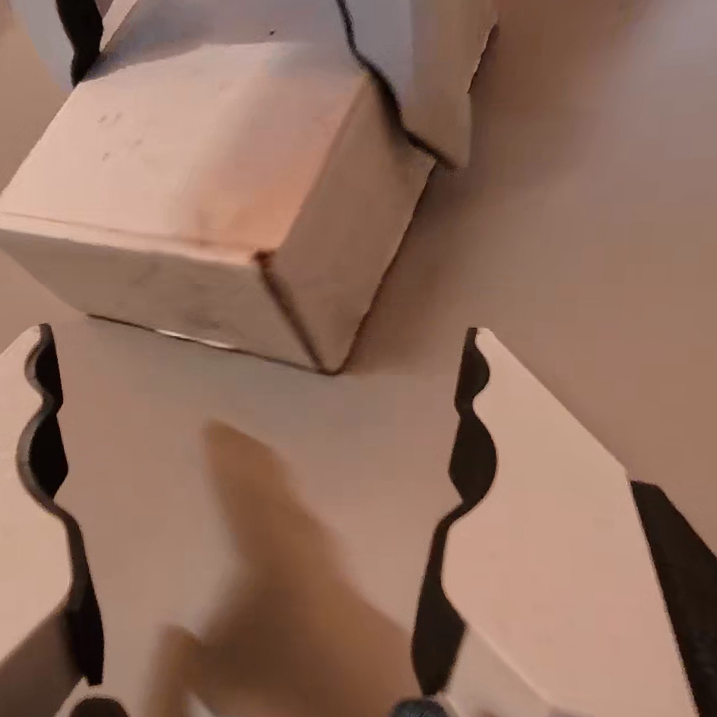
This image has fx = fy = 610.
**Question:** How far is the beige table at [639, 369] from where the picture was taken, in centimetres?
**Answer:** 16.6

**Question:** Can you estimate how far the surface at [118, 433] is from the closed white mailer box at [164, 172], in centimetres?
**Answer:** 8.4

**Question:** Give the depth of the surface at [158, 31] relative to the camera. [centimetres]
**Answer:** 19.6

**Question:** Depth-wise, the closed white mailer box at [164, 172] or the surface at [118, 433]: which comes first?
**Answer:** closed white mailer box at [164, 172]

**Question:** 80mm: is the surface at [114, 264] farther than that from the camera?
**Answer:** yes

